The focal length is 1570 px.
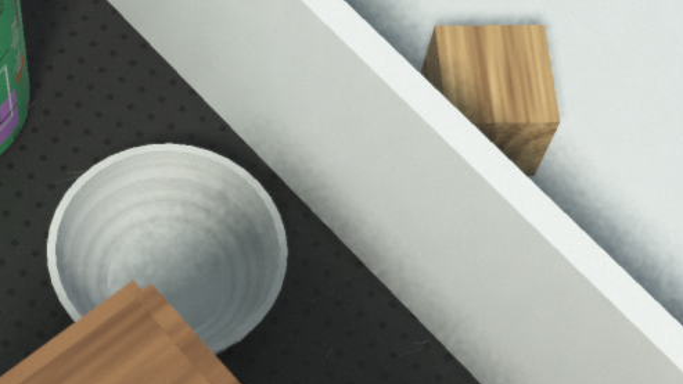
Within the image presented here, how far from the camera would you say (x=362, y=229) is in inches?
23.39

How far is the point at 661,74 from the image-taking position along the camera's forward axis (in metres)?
0.666

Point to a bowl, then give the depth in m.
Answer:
(171, 239), 0.603 m

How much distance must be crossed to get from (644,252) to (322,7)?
185mm

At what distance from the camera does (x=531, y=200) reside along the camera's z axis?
1.628 ft

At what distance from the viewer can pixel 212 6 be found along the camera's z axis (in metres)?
0.578

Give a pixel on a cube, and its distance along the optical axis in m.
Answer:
(499,85), 0.602 m

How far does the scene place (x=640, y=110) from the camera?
657 mm

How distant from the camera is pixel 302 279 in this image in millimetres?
606

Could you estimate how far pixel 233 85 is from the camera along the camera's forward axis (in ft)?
1.989

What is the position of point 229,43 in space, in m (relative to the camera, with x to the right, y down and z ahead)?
(-0.042, -0.055, 0.586)

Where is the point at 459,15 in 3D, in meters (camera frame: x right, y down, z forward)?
(0.050, -0.074, 0.668)

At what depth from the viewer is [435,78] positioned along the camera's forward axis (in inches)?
24.05
